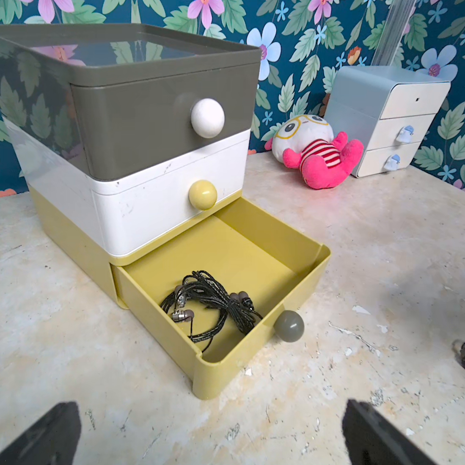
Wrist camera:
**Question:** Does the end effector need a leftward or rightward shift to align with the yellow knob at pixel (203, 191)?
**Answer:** left

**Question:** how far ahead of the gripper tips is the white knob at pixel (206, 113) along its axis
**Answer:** 0.192 m

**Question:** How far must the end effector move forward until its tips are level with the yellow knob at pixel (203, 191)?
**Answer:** 0.212 m

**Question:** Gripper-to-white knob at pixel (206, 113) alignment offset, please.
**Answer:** 0.009 m left and 0.080 m up

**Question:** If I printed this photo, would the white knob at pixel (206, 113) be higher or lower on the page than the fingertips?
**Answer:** higher

